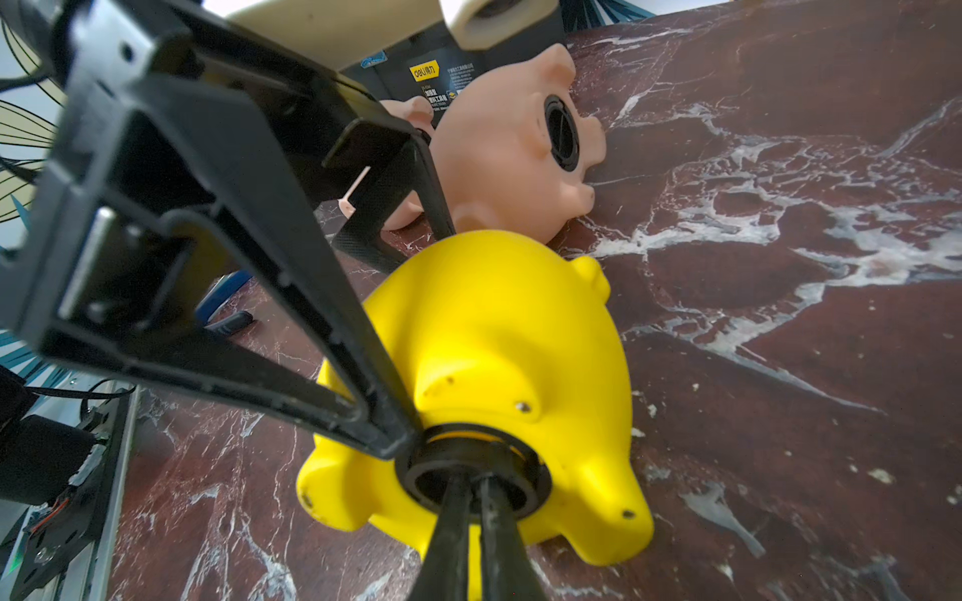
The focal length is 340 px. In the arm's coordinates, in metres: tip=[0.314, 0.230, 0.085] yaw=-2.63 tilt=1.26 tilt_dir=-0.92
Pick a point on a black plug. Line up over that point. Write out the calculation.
Black plug: pixel (525, 464)
Where the gripper would land: (474, 488)
Error right in the image ≈ 0.017 m
Error up in the image ≈ 0.002 m
Image right, in the arm's axes = (cos(yaw), sin(yaw)) = (cos(-2.63), sin(-2.63)) = (-0.872, -0.490)
Image up, in the arm's axes = (-sin(yaw), cos(yaw)) = (0.490, -0.872)
Move = error right × image right + error up × image up = 0.017 × (-0.872, -0.490) + 0.002 × (0.490, -0.872) = (-0.014, -0.010) m
New position = tip + move = (0.314, 0.230) + (-0.014, -0.010) = (0.300, 0.220) m
Length of the move = √((-0.014)² + (-0.010)²) = 0.017 m
Lined up before the move (within 0.02 m)? 0.017 < 0.02, so yes
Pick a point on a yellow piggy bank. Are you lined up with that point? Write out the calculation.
Yellow piggy bank: pixel (495, 338)
Where the gripper would land: (474, 488)
Error right in the image ≈ 0.020 m
Error up in the image ≈ 0.017 m
Image right, in the arm's axes = (cos(yaw), sin(yaw)) = (cos(-2.63), sin(-2.63)) = (-0.872, -0.490)
Image up, in the arm's axes = (-sin(yaw), cos(yaw)) = (0.490, -0.872)
Move = error right × image right + error up × image up = 0.020 × (-0.872, -0.490) + 0.017 × (0.490, -0.872) = (-0.009, -0.025) m
New position = tip + move = (0.314, 0.230) + (-0.009, -0.025) = (0.305, 0.205) m
Length of the move = √((-0.009)² + (-0.025)²) = 0.027 m
Lined up (within 0.02 m)? 0.027 ≥ 0.02, so no
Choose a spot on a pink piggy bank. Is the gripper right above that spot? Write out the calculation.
Pink piggy bank: pixel (500, 156)
Where the gripper would land: (474, 488)
Error right in the image ≈ 0.021 m
Error up in the image ≈ 0.149 m
Image right, in the arm's axes = (cos(yaw), sin(yaw)) = (cos(-2.63), sin(-2.63)) = (-0.872, -0.490)
Image up, in the arm's axes = (-sin(yaw), cos(yaw)) = (0.490, -0.872)
Move = error right × image right + error up × image up = 0.021 × (-0.872, -0.490) + 0.149 × (0.490, -0.872) = (0.055, -0.140) m
New position = tip + move = (0.314, 0.230) + (0.055, -0.140) = (0.369, 0.090) m
Length of the move = √(0.055² + (-0.140)²) = 0.150 m
Lined up (within 0.02 m)? 0.150 ≥ 0.02, so no
